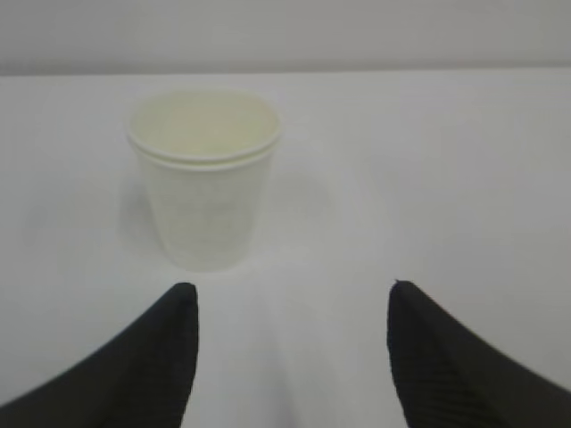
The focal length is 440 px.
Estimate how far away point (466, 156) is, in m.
0.390
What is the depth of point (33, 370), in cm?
19.9
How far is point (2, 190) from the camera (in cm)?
29.6
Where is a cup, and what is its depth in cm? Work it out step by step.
Pixel: (202, 144)
Edge pixels: (203, 90), (203, 270)
Span in pixels = 270 − 90 = 180 px
True span ≈ 10.1 cm
Depth = focal length × true span / span in pixels = 440 × 10.1 / 180 = 24.7 cm
